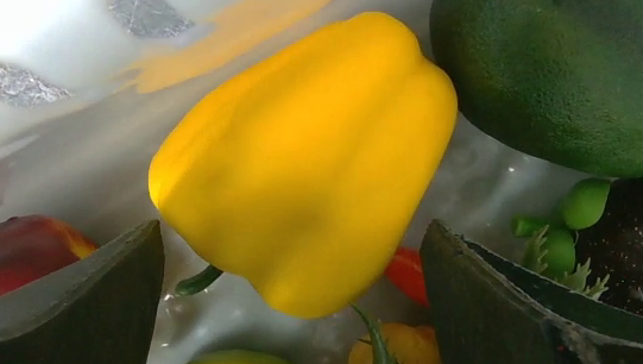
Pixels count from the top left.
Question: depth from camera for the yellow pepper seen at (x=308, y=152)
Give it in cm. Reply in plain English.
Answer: The yellow pepper seen at (x=308, y=152) appears at a camera distance of 13.6 centimeters.

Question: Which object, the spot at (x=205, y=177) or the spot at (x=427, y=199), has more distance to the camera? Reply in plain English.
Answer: Comparing how far the spot at (x=205, y=177) and the spot at (x=427, y=199) are from the camera, the farther is the spot at (x=427, y=199).

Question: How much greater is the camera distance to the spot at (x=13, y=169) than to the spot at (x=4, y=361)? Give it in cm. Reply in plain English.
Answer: The difference in camera distance, the spot at (x=13, y=169) minus the spot at (x=4, y=361), is 12.3 centimeters.

